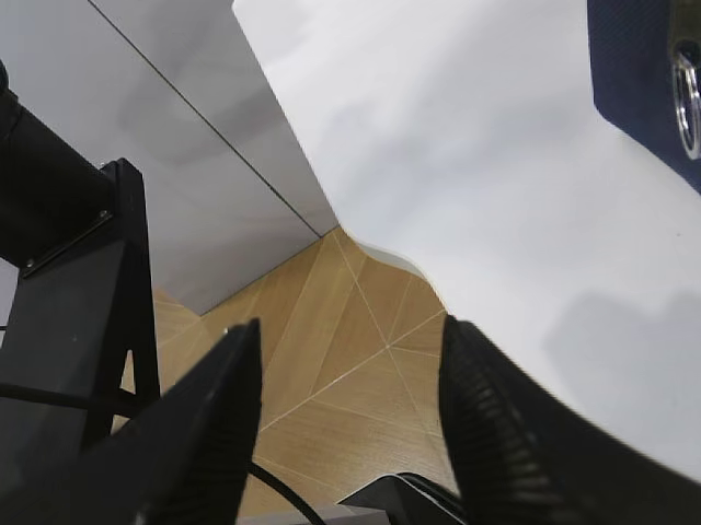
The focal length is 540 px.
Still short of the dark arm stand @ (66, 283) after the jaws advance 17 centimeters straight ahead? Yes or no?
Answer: yes
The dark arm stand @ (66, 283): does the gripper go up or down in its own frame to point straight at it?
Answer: down
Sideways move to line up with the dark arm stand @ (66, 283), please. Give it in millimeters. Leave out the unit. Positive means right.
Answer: -212
